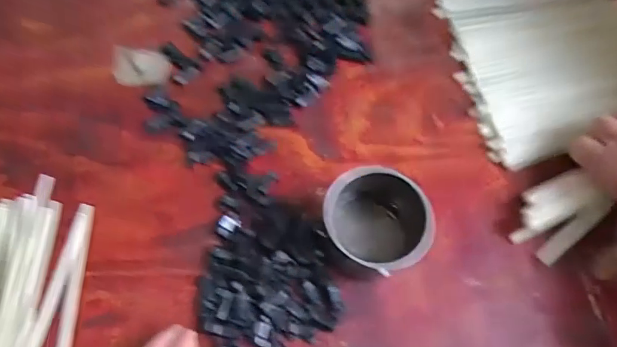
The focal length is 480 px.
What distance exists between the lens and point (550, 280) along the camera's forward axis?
0.417 metres

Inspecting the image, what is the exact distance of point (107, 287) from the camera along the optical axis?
380mm

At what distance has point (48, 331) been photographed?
359mm

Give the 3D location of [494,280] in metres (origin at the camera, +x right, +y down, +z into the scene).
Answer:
(0.153, 0.090, 0.413)

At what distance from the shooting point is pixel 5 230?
389 mm

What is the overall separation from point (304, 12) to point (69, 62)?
0.251 metres

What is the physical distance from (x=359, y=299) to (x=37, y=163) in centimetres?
31.6

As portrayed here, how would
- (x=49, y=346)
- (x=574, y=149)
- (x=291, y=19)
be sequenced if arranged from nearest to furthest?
(x=49, y=346) → (x=574, y=149) → (x=291, y=19)

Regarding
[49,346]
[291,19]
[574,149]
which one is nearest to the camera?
[49,346]

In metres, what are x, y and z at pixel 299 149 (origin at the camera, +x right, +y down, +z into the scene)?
(-0.010, -0.022, 0.454)

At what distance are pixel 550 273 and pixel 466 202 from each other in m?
0.088

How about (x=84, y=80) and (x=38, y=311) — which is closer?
(x=38, y=311)

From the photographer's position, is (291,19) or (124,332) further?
(291,19)

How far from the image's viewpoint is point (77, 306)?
1.231ft

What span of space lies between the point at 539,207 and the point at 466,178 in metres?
0.065

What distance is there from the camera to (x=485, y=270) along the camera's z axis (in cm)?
41.7

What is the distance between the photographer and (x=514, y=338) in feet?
1.291

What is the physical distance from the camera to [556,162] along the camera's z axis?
17.58 inches

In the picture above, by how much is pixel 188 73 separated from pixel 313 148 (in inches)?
5.97

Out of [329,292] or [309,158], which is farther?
[309,158]

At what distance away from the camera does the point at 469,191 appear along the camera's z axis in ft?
1.488

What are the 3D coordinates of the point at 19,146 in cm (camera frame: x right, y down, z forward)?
(-26.6, -2.5, 41.6)

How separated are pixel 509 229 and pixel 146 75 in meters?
0.376
